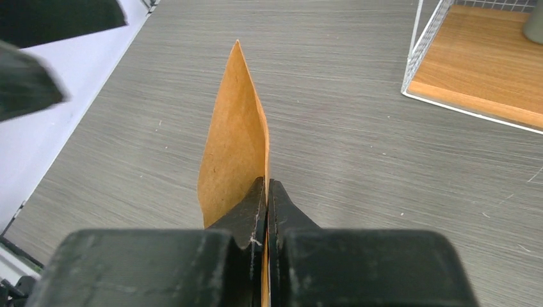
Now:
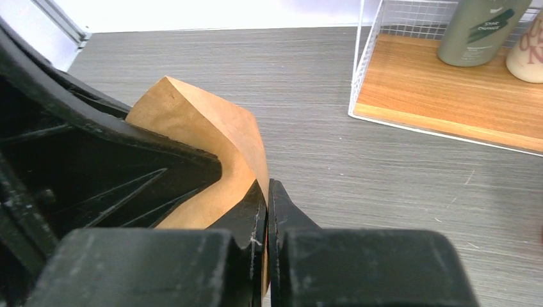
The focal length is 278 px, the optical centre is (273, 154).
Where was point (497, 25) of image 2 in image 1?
out of view
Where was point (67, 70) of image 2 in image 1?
[137, 32]
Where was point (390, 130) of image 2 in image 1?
[447, 113]
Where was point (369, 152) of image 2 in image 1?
[418, 134]
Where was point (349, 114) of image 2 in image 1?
[402, 92]
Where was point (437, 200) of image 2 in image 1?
[488, 194]
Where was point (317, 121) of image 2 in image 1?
[366, 96]
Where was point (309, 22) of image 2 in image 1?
out of view
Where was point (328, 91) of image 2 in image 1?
[383, 66]
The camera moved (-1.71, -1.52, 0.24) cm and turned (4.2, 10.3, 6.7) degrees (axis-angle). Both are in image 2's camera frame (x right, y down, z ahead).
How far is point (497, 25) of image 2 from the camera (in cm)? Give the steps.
Match in image 1: out of view, so can't triangulate
Estimated depth ~ 38.2 cm
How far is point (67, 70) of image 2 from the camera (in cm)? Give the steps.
Match in image 1: (137, 32)
Lens distortion: small
Corrected for the turn = (137, 32) rotated by (-4.2, -10.3, -6.7) degrees = (60, 64)
Shift in x = 60 - 67 = -7 px, too small to triangulate
Estimated depth ~ 68.9 cm
